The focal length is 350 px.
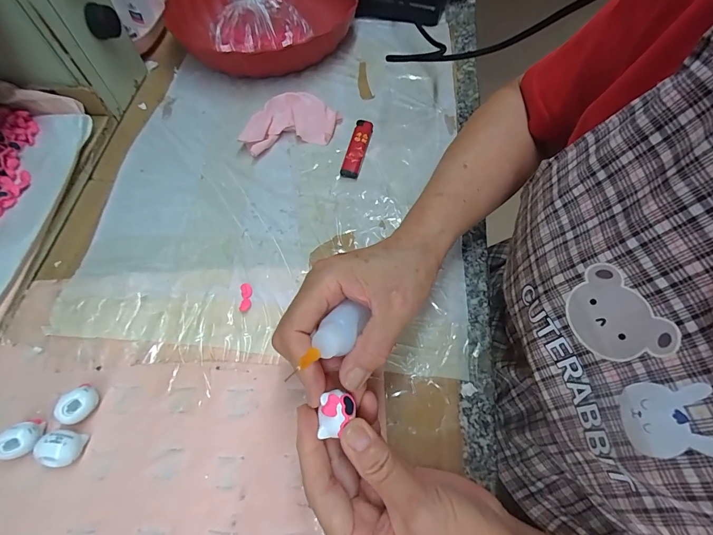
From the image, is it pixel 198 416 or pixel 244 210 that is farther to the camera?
pixel 244 210

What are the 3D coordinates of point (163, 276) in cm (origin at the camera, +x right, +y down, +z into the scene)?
(-17.1, 0.8, 30.9)

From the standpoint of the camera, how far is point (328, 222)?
0.335 meters

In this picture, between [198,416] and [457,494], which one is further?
[198,416]

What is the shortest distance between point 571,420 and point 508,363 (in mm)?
80

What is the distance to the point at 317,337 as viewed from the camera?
0.624 feet

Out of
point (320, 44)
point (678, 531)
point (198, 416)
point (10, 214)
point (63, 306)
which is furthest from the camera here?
point (320, 44)

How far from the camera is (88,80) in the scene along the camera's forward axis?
1.193 ft

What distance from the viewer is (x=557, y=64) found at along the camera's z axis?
28.3 cm

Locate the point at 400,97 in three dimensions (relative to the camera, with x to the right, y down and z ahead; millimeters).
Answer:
(53, -206, 424)

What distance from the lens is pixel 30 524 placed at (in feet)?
0.743

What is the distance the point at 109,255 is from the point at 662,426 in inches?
16.14

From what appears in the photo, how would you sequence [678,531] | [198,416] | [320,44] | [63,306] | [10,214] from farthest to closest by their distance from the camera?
[320,44] > [10,214] > [63,306] > [198,416] > [678,531]

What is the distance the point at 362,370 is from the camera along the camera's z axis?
0.201 m

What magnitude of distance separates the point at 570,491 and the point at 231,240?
1.107ft

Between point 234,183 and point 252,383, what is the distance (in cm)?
20.5

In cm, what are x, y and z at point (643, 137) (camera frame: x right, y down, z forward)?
(14.8, -6.7, 18.0)

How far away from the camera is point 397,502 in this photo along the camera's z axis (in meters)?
0.176

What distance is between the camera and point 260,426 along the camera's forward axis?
251 millimetres

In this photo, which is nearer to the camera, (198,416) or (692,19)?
(692,19)

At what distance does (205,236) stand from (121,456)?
0.184 meters

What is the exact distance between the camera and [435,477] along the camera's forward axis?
0.214 meters

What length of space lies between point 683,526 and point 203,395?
0.278 meters
